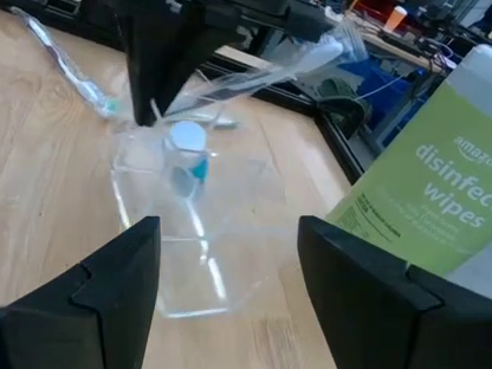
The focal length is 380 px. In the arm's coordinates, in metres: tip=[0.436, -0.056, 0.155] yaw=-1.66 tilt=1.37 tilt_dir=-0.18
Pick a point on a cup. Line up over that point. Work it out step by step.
Cup: pixel (173, 240)
Where the gripper would land: below the image
Error right in the image ~ 0.031 m
Error up in the image ~ 0.141 m
Image right, in the arm's axes = (cos(yaw), sin(yaw)) = (cos(-1.66), sin(-1.66)) = (-0.089, -0.996)
Image up, in the arm's axes = (-sin(yaw), cos(yaw)) = (0.996, -0.089)
Move = error right * image right + error up * image up = 0.031 * (-0.089, -0.996) + 0.141 * (0.996, -0.089) = (0.138, -0.043) m
Goal = tip + move = (0.436, -0.056) + (0.138, -0.043) = (0.574, -0.099) m
Distance to move = sqrt(0.138**2 + (-0.043)**2) = 0.145 m
Lined up to begin with (within 0.02 m)? 0.145 >= 0.02, so no
